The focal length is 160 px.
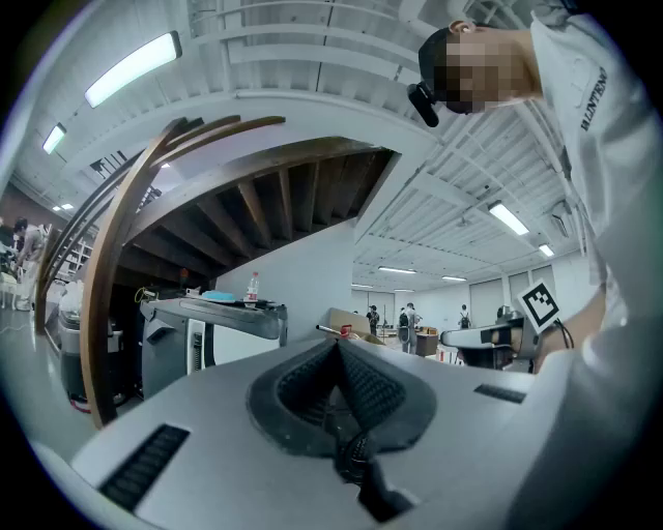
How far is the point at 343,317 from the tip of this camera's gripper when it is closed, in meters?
1.915

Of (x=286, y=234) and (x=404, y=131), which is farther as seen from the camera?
(x=286, y=234)

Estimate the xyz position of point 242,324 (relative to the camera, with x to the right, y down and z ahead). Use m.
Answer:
(-0.382, 0.254, 0.579)

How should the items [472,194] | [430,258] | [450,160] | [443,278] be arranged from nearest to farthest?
[450,160] < [472,194] < [430,258] < [443,278]

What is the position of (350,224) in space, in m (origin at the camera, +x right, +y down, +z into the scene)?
(0.251, -0.607, 2.309)

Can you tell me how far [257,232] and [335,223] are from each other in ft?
3.538

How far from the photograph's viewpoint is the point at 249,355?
0.544 m

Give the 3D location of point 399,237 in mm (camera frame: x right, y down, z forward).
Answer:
(1315, -538, 2995)

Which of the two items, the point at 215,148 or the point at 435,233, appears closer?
the point at 215,148

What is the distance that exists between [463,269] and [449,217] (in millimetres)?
3033

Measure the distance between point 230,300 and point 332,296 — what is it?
1.437 meters

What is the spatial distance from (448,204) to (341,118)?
73.87 inches

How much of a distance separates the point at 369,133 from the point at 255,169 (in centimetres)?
84.4

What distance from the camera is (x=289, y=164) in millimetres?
852

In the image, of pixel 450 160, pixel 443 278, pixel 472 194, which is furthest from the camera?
pixel 443 278

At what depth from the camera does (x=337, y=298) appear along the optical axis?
2036 millimetres

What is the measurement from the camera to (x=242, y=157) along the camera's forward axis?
2.563ft

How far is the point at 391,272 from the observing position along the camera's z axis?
4502 millimetres

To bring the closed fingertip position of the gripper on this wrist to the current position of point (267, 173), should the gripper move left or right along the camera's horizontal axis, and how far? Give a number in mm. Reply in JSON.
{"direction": "left", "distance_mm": 410}

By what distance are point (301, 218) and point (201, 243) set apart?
1050 millimetres

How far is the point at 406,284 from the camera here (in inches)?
202.06

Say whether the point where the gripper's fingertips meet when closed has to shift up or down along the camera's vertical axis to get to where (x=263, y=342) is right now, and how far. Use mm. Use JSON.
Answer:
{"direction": "down", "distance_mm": 281}

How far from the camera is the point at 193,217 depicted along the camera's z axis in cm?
89.9

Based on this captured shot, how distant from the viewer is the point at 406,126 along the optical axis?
0.837 metres

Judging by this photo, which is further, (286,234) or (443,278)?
(443,278)

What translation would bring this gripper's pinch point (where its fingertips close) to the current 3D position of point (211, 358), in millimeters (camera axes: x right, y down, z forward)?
(-488, 319, 357)

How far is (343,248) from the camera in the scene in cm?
220.0
